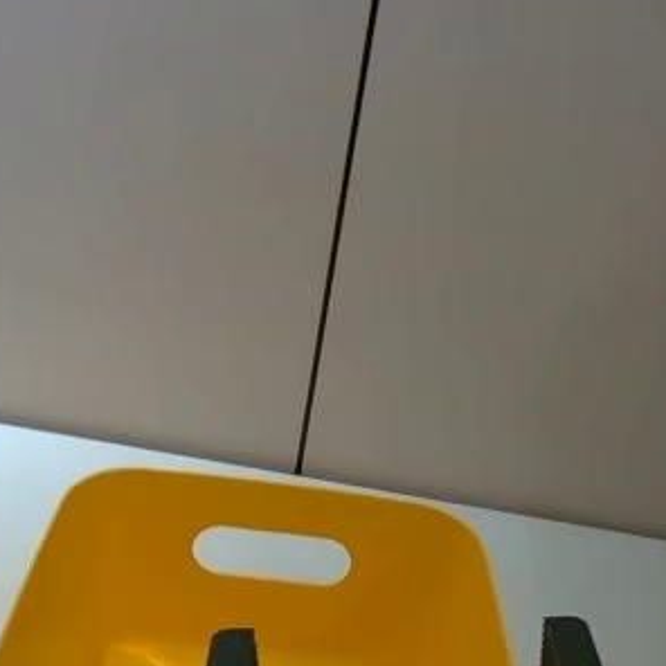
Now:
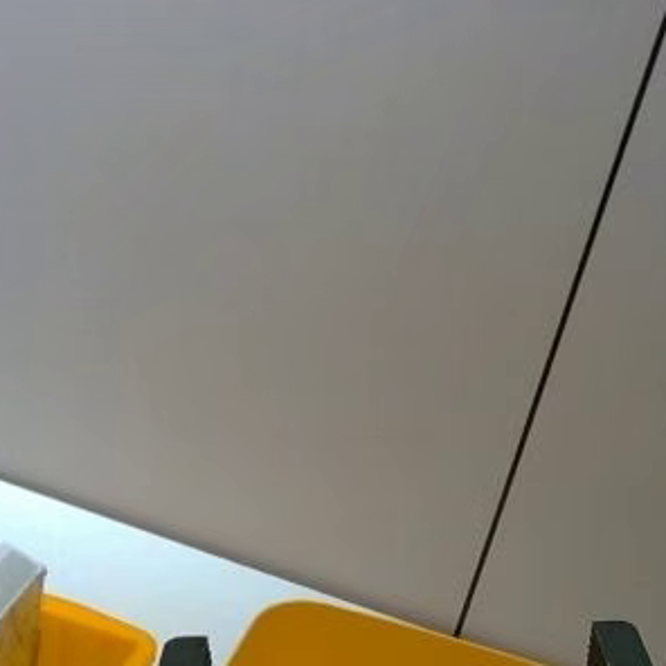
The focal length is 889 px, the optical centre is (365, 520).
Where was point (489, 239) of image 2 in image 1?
[260, 33]
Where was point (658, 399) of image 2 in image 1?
[465, 198]
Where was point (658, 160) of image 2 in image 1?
out of view
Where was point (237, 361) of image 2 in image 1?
[3, 208]
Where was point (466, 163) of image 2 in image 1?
out of view
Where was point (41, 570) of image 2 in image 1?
out of view
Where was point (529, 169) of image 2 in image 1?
out of view
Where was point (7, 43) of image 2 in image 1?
out of view
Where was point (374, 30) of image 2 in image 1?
out of view
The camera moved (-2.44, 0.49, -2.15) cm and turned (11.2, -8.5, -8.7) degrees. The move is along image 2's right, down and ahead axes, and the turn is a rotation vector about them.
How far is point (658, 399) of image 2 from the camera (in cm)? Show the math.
Match in image 1: (465, 198)
Lens distortion: small
Without the rotation = (465, 198) rotated by (-11.2, 8.5, 8.7) degrees = (628, 405)
Shift in x = 628 − 658 = -30 px
Pixels from centre = 628 − 365 = 263 px
Depth = (focal length × move right − pixels from centre × move ahead) ÷ shift = (889 × (-2.44) − 263 × (-2.15)) ÷ (-30) = (-2169.16 − (-565.45)) ÷ (-30) = -1603.71 ÷ (-30) = 53.5 cm
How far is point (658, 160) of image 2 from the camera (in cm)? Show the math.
Match in image 1: out of view, so can't triangulate
Depth by eye ≈ 47.3 cm
